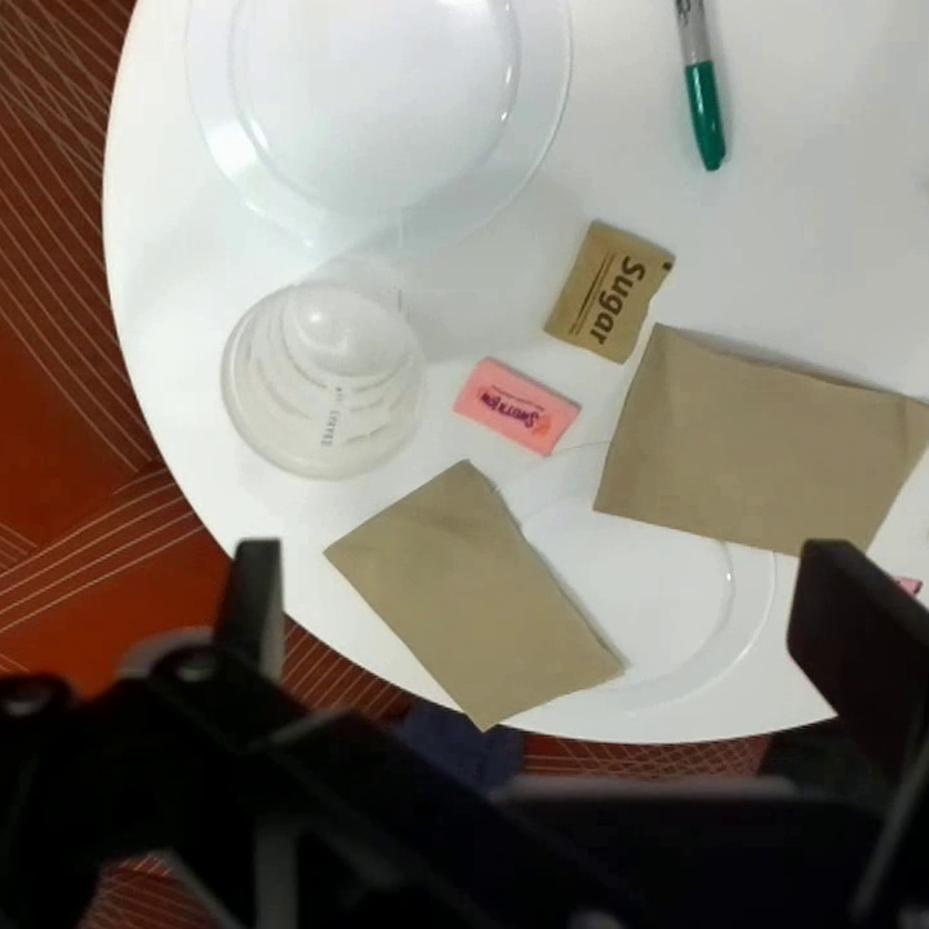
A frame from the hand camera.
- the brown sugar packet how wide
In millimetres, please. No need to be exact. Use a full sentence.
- The real-world width of the brown sugar packet is close to 45mm.
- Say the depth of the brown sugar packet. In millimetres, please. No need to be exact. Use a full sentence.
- The distance from the camera to the brown sugar packet is 494mm.
